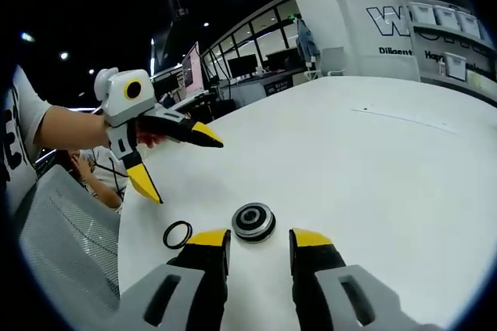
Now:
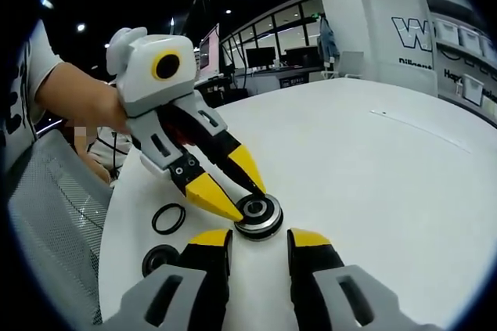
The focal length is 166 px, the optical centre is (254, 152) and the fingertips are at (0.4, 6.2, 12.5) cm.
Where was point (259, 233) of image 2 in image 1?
[255, 236]
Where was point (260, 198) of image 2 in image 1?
[254, 207]
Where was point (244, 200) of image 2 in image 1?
[241, 210]
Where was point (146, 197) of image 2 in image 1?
[154, 217]
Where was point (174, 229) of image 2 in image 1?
[183, 243]
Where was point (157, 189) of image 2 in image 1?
[163, 210]
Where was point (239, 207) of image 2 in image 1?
[237, 216]
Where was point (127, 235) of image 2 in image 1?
[140, 253]
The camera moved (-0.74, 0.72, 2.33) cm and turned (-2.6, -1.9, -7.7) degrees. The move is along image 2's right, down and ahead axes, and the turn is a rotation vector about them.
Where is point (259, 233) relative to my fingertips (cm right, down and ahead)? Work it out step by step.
Same point in image 1: (255, 236)
Lens distortion: small
Corrected for the turn = (255, 236) rotated by (2.6, 1.9, 7.7) degrees = (250, 226)
Parallax in x = 250 - 259 = -9 px, too small to triangulate
Depth by eye ≈ 11.8 cm
Right of the camera ≈ 0.4 cm
Down from the camera ≈ 6.2 cm
From the fingertips = (right, down, depth) - fingertips = (0.4, 6.2, 11.8) - (0.4, 6.2, 12.5) = (0.0, 0.0, -0.7) cm
Between the fingers? yes
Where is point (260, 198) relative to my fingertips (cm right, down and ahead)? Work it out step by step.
Same point in image 1: (254, 207)
Lens distortion: small
Corrected for the turn = (254, 207) rotated by (2.6, 1.9, 7.7) degrees = (253, 199)
Parallax in x = 253 - 260 = -7 px, too small to triangulate
Depth by eye ≈ 14.1 cm
Right of the camera = (x - centre x) · depth / focal length = (260 - 254) · 14.1 / 166 = 0.5 cm
Down from the camera = (y - centre y) · depth / focal length = (198 - 152) · 14.1 / 166 = 3.9 cm
From the fingertips = (right, down, depth) - fingertips = (0.5, 3.9, 14.1) - (0.4, 6.2, 12.5) = (0.1, -2.3, 1.6) cm
Between the fingers? no
